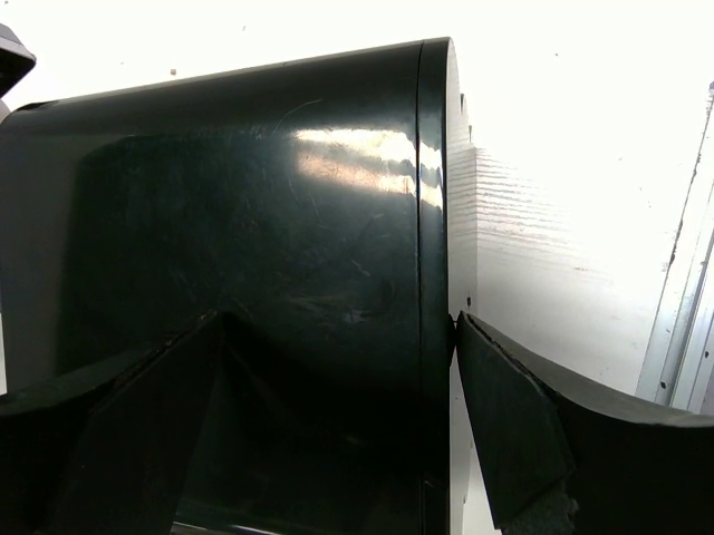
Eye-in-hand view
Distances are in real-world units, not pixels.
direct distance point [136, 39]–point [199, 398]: 369 mm
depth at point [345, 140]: 133 mm
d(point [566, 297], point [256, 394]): 222 mm
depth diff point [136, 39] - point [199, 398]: 242 mm
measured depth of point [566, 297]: 287 mm
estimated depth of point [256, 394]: 150 mm
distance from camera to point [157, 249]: 157 mm
